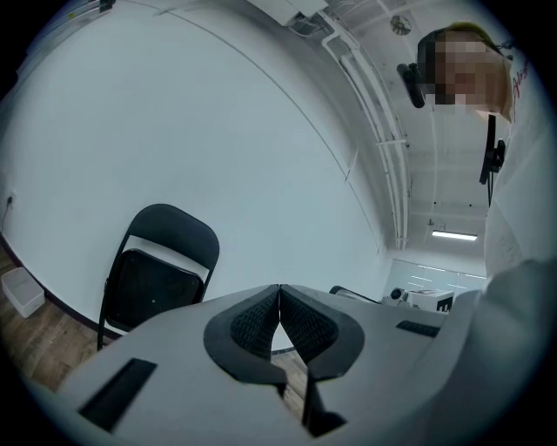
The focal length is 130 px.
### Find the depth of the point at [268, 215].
~85 cm

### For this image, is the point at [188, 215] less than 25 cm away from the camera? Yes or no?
No

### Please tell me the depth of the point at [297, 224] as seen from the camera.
~100 cm

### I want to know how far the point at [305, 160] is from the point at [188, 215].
~92 cm

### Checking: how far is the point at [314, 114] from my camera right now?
~102 cm

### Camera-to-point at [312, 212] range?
~110 cm

